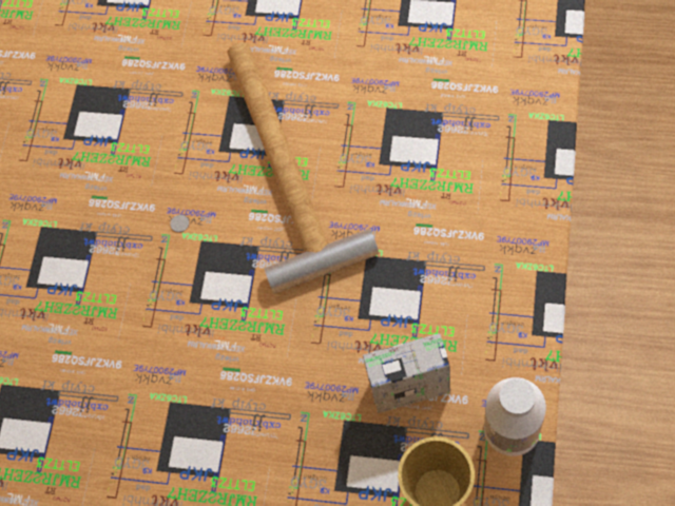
### How much farther from the camera is the point at <567, 450> than the cup near <436, 473>? Round it. Write numbers in words.
ninety-two centimetres

### What depth does the camera see the bottle near <514, 416> at? Round it. Write numbers in words.
ninety-nine centimetres

### How far away does the box near <408, 372> sit from the point where this was shot? Round it. Write numbers in words.
one hundred two centimetres

### From this vantage point, how far off is the coin near <179, 224>? Round it. Write numbers in words.
one hundred nineteen centimetres

### The point at <328, 459> from the coin near <179, 224>, distance? Round it. Write numbers in words.
twenty-nine centimetres

### What depth would a depth sensor at the camera report for the point at <274, 153>? Round it. Write numbers in words.
one hundred nineteen centimetres

